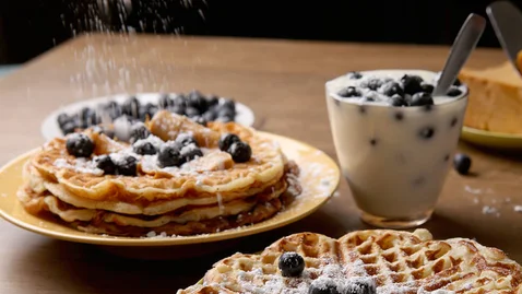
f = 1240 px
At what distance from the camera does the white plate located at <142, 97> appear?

109.0 centimetres

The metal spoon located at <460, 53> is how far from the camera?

85.4 centimetres

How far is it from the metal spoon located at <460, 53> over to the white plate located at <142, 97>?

34.6 centimetres

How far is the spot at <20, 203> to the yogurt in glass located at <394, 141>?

25.6 centimetres

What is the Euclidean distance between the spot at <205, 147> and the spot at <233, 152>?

4.4 centimetres

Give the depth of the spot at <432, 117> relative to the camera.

83.5 centimetres

